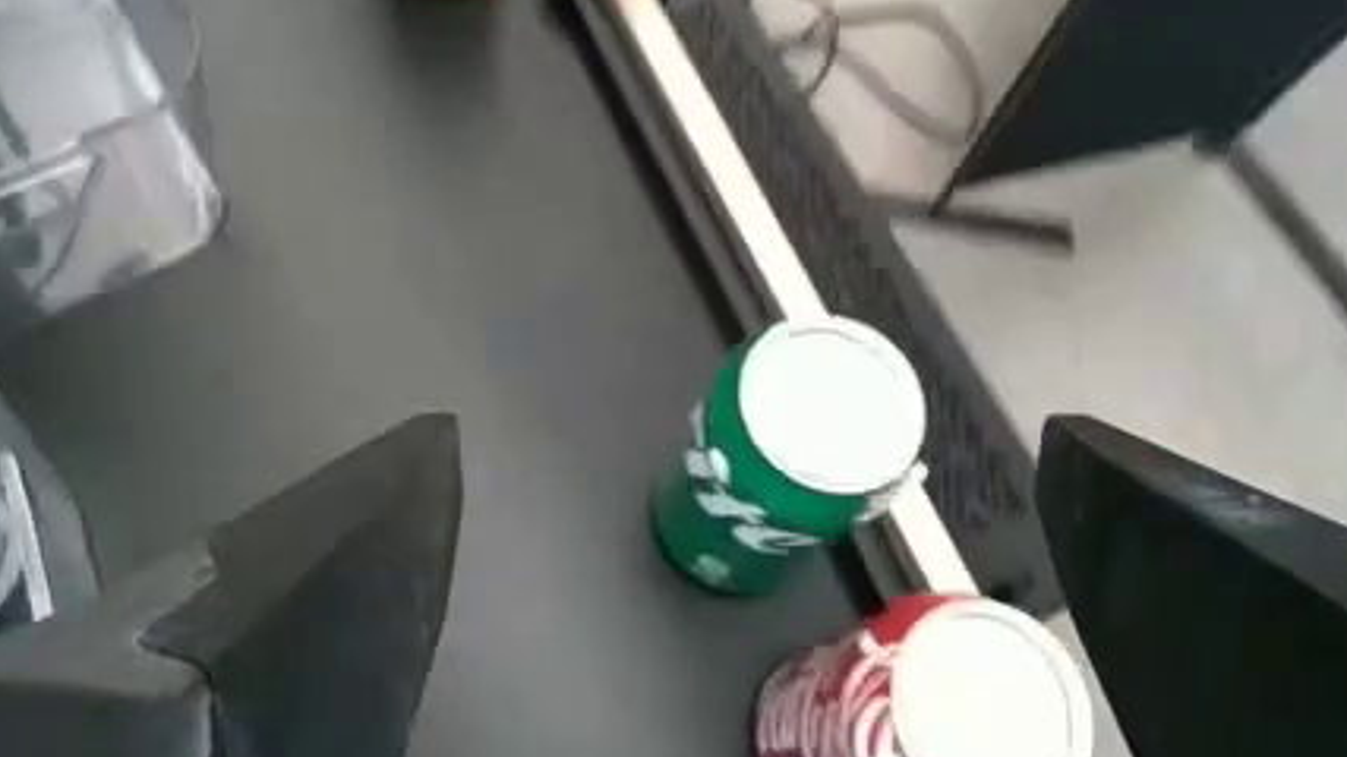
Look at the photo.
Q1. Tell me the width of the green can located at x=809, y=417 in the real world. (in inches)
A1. 2.3

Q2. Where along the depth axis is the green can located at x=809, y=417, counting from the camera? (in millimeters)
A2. 282

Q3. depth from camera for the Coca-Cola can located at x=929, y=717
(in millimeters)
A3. 258

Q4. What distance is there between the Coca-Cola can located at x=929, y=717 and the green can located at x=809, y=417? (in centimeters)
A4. 8.2

